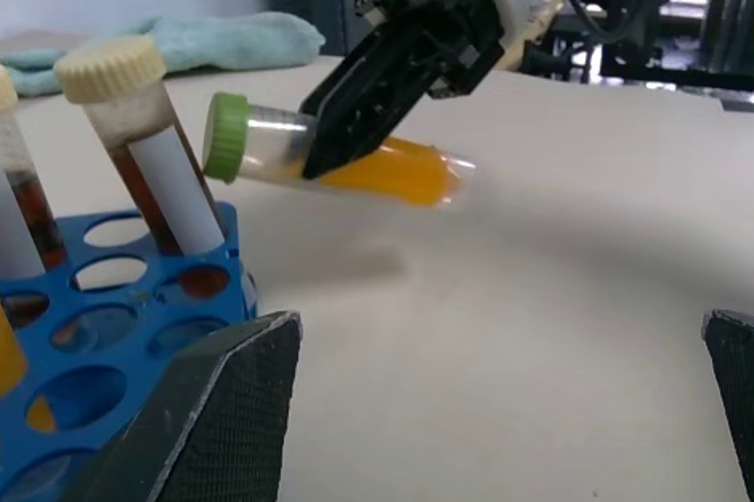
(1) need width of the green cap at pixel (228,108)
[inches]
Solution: 0.6 inches
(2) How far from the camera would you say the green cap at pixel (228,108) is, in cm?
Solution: 24.3 centimetres
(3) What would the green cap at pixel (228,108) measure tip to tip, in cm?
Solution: 3.3 centimetres
